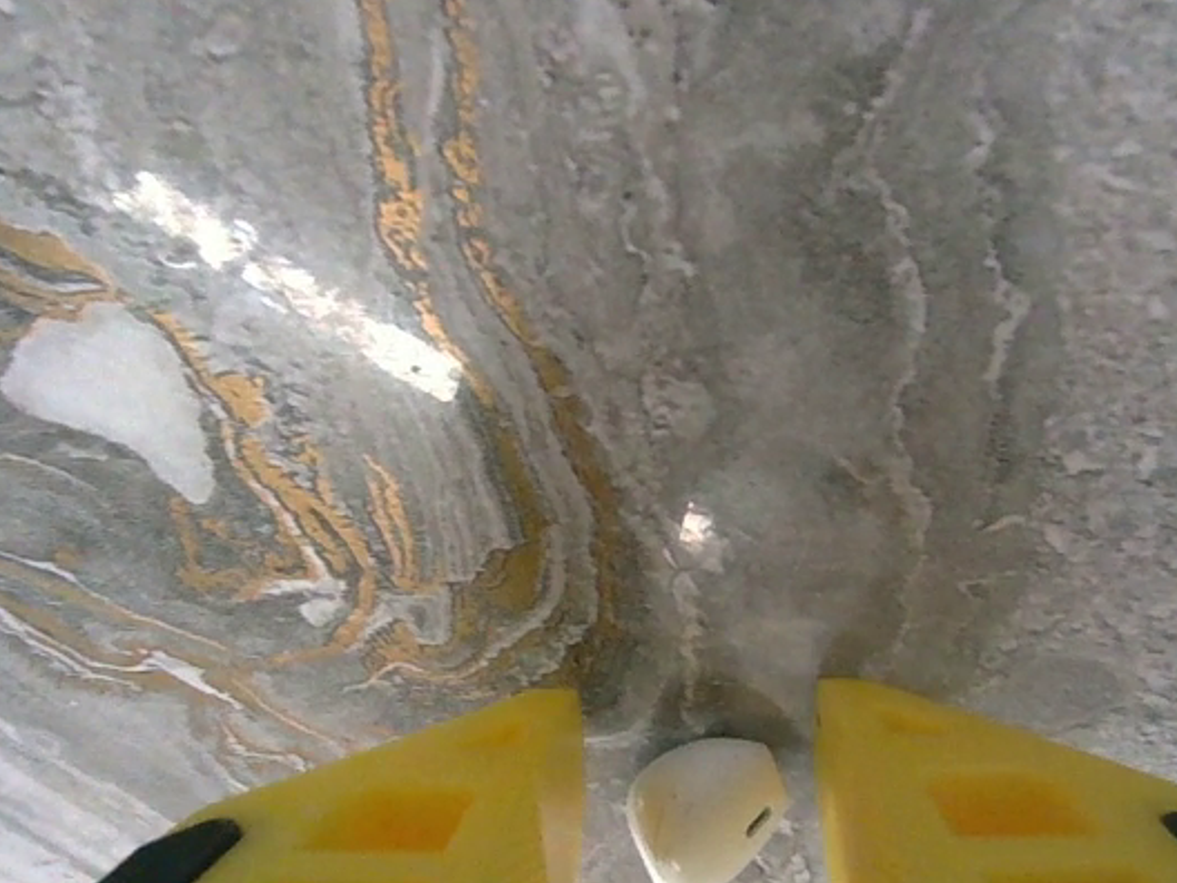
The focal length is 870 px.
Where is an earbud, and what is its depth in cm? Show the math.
Location: (703, 814)
Edges: (643, 860), (787, 794)
Size in pixels = √((787 − 643)² + (860 − 794)²) = 158 px
Physical size ≈ 1.7 cm
Depth = focal length × physical size / size in pixels = 870 × 1.7 / 158 = 9.4 cm
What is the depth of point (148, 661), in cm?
10.0
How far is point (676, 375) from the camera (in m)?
0.076
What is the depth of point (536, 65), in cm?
6.4
